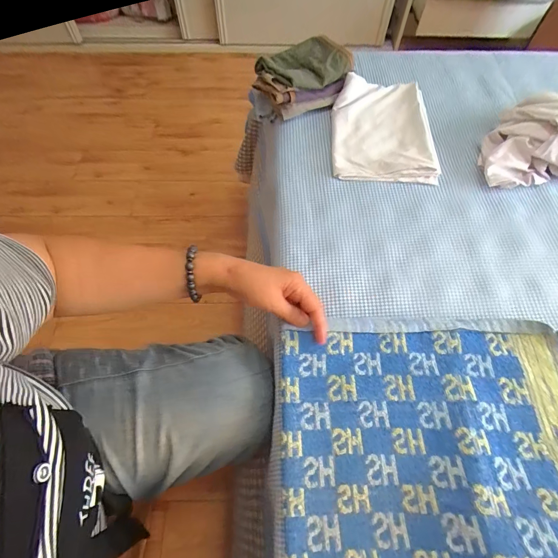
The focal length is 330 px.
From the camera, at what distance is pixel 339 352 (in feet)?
1.307

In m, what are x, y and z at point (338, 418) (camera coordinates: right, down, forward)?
(0.067, 0.158, 0.373)

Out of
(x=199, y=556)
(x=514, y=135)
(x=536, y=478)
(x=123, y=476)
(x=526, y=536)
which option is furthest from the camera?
(x=199, y=556)

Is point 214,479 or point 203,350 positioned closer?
point 203,350

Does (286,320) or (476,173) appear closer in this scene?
(286,320)

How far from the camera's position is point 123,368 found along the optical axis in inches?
16.16

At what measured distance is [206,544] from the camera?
69.8 centimetres

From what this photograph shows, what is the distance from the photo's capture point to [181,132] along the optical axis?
1249 millimetres

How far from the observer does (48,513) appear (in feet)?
0.750

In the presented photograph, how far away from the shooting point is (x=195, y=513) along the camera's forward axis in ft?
2.392

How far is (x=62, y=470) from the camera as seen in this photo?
0.246 meters

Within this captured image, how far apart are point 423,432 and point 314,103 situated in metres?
0.519

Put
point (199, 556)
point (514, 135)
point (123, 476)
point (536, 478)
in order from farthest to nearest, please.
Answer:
point (199, 556)
point (514, 135)
point (123, 476)
point (536, 478)

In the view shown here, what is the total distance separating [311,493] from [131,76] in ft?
5.377

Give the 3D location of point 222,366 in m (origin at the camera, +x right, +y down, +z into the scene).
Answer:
(-0.069, 0.107, 0.402)

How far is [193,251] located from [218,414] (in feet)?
0.619

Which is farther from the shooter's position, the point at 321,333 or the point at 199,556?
the point at 199,556

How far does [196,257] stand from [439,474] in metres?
0.348

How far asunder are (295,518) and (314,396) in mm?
118

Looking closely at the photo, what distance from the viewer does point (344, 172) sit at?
1.685 ft

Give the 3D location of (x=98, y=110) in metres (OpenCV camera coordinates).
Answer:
(-0.708, -0.663, 1.294)

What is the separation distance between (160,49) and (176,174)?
610 millimetres

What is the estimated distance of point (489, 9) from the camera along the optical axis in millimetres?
1243
